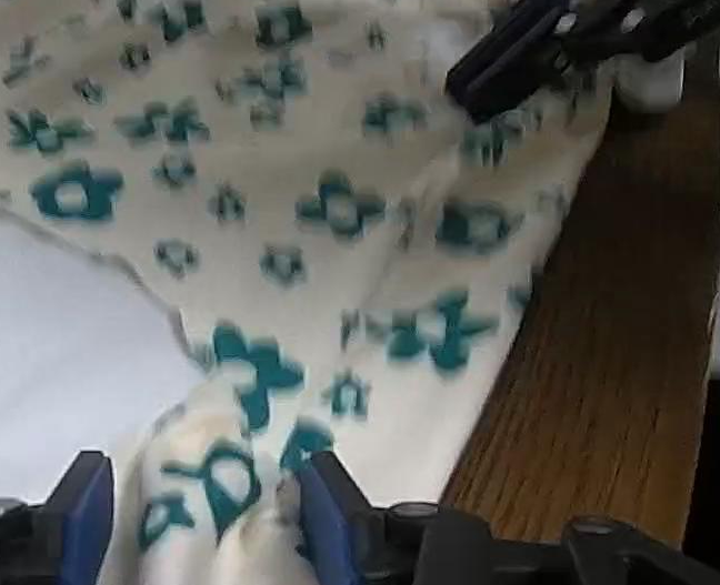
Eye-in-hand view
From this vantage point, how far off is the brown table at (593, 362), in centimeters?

21.1 cm or so.

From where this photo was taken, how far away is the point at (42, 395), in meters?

The camera is 0.182 m from the point at (42, 395).

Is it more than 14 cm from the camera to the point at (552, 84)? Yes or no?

yes

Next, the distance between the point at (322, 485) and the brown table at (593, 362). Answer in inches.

Straight line: 4.2 in.

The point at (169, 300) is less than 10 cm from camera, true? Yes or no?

no

